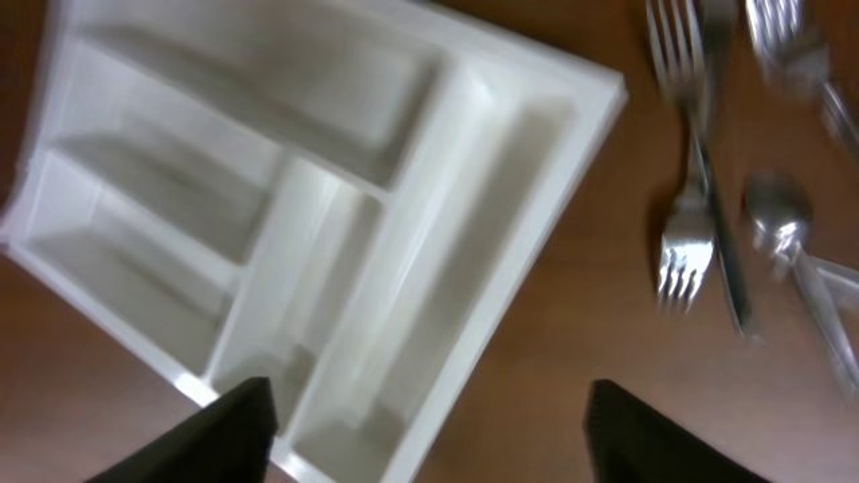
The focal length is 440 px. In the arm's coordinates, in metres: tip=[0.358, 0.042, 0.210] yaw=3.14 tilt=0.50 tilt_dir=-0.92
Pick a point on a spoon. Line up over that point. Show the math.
Spoon: at (776, 200)
Going straight down, the gripper lands at: (526, 281)
Error right in the picture: about 0.141 m
Error up in the picture: about 0.053 m
Picture right, in the arm's axes = (cos(yaw), sin(yaw)) = (cos(3.14), sin(3.14)) = (-1.000, 0.002)
Picture up, in the arm's axes = (-sin(yaw), cos(yaw)) = (-0.002, -1.000)
Move = error right * picture right + error up * picture up = 0.141 * (-1.000, 0.002) + 0.053 * (-0.002, -1.000) = (-0.141, -0.053) m
Goal = tip + move = (0.358, 0.042) + (-0.141, -0.053) = (0.217, -0.011) m
Distance to move = sqrt((-0.141)^2 + (-0.053)^2) = 0.151 m
Lined up to begin with (within 0.02 m)? 0.151 >= 0.02, so no
